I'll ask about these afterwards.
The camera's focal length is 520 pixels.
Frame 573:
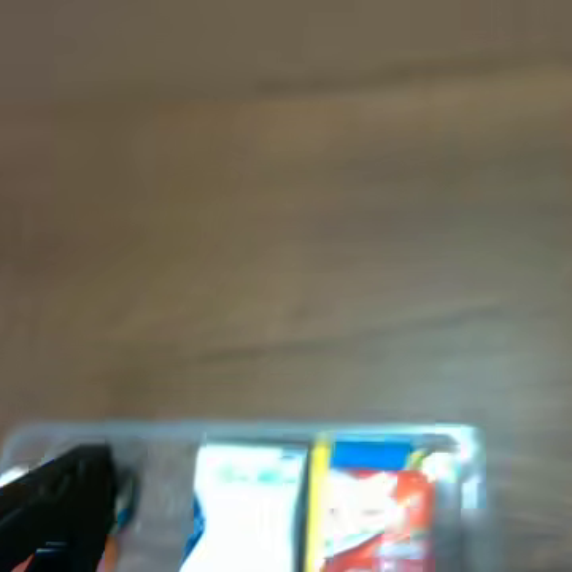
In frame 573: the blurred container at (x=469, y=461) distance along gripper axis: 9 inches.
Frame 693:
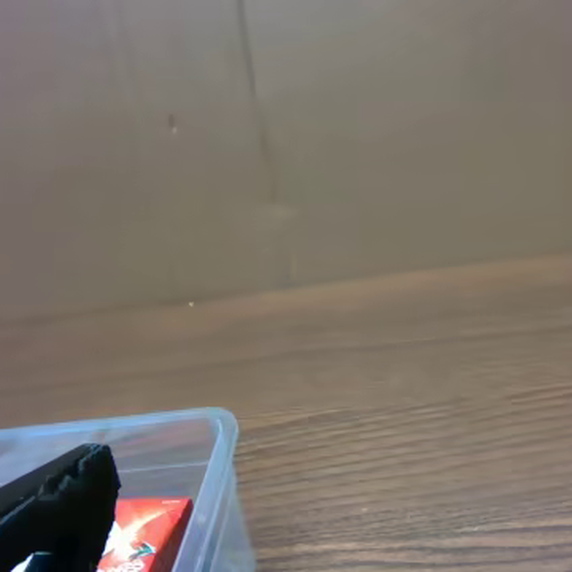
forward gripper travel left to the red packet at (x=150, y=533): 4 inches.
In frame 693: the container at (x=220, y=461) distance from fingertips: 7 inches.
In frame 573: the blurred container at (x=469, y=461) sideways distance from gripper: Right 3 inches.
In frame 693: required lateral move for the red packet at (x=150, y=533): Left.
